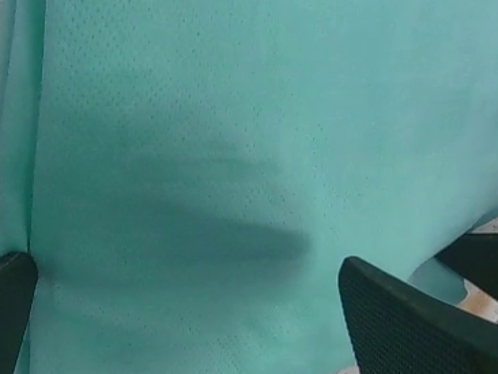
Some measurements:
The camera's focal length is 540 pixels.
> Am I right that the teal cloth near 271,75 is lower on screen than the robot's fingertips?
No
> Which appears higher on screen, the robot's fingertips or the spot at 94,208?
The spot at 94,208
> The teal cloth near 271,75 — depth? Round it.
6 in
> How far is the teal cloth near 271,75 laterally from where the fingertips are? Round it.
Right by 1 in
